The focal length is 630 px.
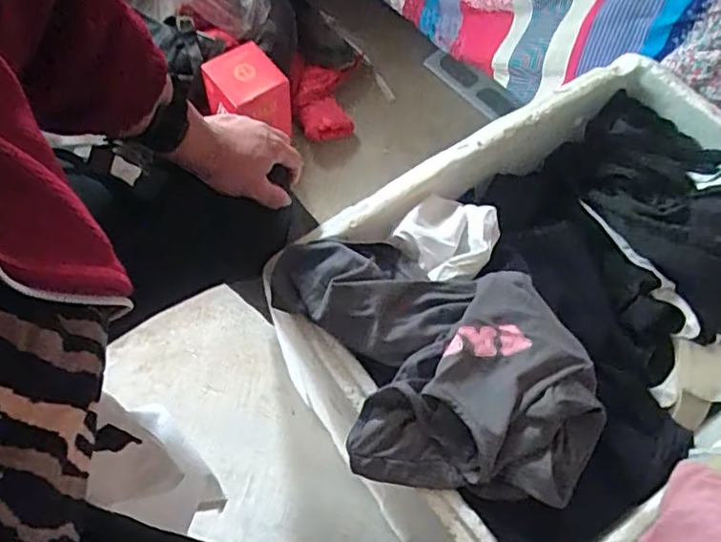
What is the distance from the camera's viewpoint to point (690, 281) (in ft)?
2.568

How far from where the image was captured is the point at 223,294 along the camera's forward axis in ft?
3.853

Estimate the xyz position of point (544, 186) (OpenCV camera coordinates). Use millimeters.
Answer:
(257, -118, 889)

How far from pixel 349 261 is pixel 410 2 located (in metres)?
0.884

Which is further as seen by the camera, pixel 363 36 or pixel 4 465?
pixel 363 36

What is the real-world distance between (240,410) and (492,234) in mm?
597

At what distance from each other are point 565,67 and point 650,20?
230 mm

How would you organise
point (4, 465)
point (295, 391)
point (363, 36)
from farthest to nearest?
point (363, 36)
point (295, 391)
point (4, 465)

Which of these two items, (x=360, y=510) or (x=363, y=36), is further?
(x=363, y=36)

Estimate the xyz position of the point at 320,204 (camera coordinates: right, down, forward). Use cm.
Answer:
(-9.2, -15.3, 146.7)

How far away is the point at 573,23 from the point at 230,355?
81.2 cm

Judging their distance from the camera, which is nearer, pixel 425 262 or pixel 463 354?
pixel 463 354

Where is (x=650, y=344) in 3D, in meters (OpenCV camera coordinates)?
(0.353, 0.090, 0.770)

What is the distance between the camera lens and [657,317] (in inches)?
30.13

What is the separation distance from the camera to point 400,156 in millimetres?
1413

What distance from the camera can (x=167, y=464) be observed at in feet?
2.092

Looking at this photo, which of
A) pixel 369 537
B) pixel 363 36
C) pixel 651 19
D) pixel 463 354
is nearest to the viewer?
pixel 463 354

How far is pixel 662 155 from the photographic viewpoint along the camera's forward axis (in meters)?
0.849

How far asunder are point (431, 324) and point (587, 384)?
0.529 feet

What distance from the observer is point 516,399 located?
590 mm

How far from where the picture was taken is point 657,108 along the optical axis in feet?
2.916

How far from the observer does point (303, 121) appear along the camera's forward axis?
140.0 centimetres

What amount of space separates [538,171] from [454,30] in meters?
0.509
